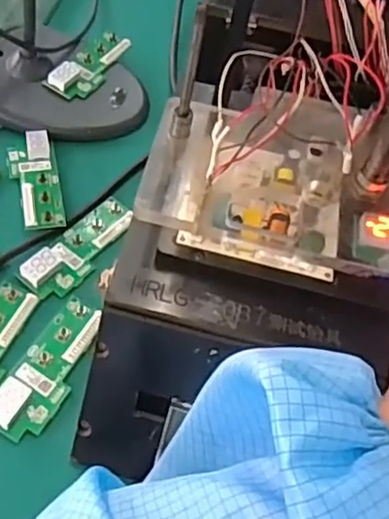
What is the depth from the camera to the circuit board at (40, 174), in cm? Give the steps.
Edge pixels: (26, 131), (45, 229)
Real span across the line of sight ≈ 7.8 cm
Span in pixels = √((45 − 26)² + (229 − 131)²) = 100 px
Focal length ≈ 640 px
Distance = focal length × real span / span in pixels = 640 × 7.8 / 100 = 49.9 cm
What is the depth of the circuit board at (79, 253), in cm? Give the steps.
Edge pixels: (28, 288), (132, 212)
Real span across the line of sight ≈ 9.4 cm
Span in pixels = √((132 − 28)² + (288 − 212)²) = 129 px
Distance = focal length × real span / span in pixels = 640 × 9.4 / 129 = 46.6 cm
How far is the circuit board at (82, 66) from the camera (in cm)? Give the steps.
Edge pixels: (56, 93), (127, 38)
Real span across the line of sight ≈ 8.1 cm
Span in pixels = √((127 − 56)² + (93 − 38)²) = 90 px
Distance = focal length × real span / span in pixels = 640 × 8.1 / 90 = 57.6 cm
